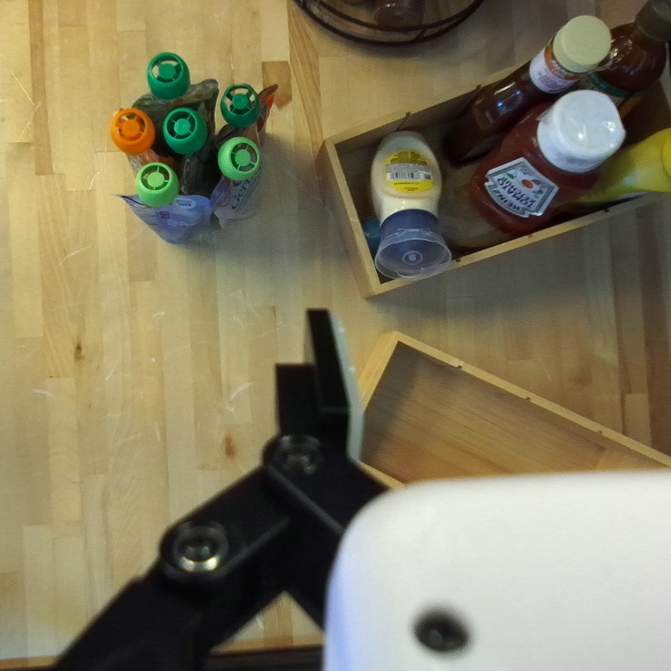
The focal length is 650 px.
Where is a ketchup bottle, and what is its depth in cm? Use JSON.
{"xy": [538, 173], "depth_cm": 49.5}
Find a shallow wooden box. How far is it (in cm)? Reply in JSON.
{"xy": [347, 150], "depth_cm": 60.7}
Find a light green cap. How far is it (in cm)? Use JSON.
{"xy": [156, 182], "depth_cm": 48.8}
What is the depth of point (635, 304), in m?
0.65
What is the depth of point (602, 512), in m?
0.07
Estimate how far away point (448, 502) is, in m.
0.08
